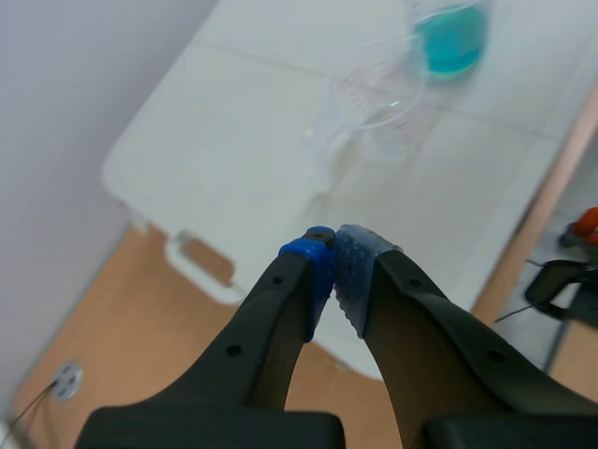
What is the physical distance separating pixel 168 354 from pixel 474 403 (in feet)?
2.281

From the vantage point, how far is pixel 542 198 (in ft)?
1.716

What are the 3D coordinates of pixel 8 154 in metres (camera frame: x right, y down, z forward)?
(-0.477, -0.125, 0.591)

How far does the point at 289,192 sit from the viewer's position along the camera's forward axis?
0.429m

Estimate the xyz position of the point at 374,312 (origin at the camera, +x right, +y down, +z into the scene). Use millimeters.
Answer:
(21, 23, 106)

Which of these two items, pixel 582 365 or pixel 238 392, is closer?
pixel 238 392

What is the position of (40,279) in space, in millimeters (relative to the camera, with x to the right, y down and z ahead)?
(-512, 93, 713)

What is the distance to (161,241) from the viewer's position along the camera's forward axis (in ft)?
2.543

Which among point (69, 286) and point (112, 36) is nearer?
point (112, 36)

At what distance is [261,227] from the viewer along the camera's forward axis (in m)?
0.424

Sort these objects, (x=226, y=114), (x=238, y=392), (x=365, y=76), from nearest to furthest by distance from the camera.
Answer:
(x=238, y=392) < (x=365, y=76) < (x=226, y=114)

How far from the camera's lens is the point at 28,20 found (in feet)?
1.790

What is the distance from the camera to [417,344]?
8.3 cm

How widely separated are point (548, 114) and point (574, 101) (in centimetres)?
2.4

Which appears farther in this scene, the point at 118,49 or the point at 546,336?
the point at 546,336

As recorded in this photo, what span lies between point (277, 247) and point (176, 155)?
22.9 centimetres

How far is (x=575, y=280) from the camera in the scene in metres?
0.457

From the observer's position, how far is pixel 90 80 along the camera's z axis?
644 mm

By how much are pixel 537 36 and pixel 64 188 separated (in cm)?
76.4

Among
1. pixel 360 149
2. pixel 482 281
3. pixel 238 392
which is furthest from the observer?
pixel 360 149

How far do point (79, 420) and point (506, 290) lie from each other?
0.780 m

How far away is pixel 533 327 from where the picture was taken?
100.5 centimetres

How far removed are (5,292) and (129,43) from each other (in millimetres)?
513
